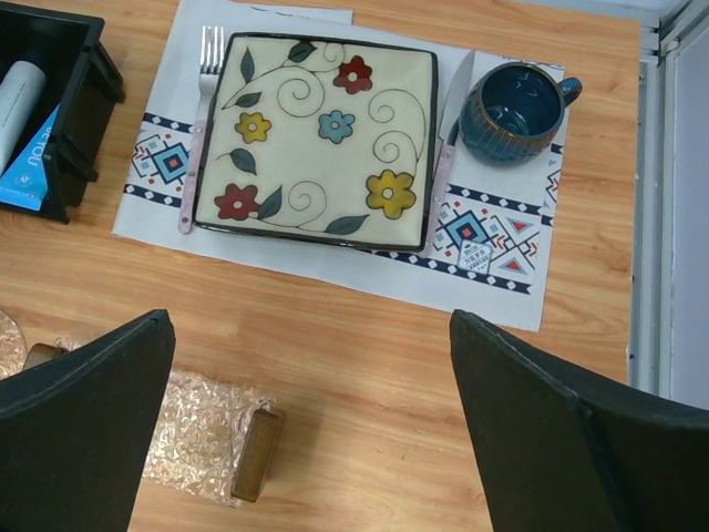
- Say how far the spot at <429, 104> is from the spot at <521, 293>.
Options: 131mm | 298mm | 198mm | 449mm
- 198mm
- How far from the spot at <689, 112> is the spot at <152, 205>?
Options: 1232mm | 2694mm | 5891mm | 564mm
- 564mm
- Say the depth of the spot at <689, 112>.
Options: 266mm | 531mm | 1061mm
- 531mm
- Checking: how far is the spot at <431, 101> from my camera right now?
Options: 66mm | 242mm | 466mm | 126mm
- 466mm
- Which is farther away in this picture, the spot at <418, 426> or the spot at <161, 55>?
Options: the spot at <418, 426> | the spot at <161, 55>
- the spot at <161, 55>
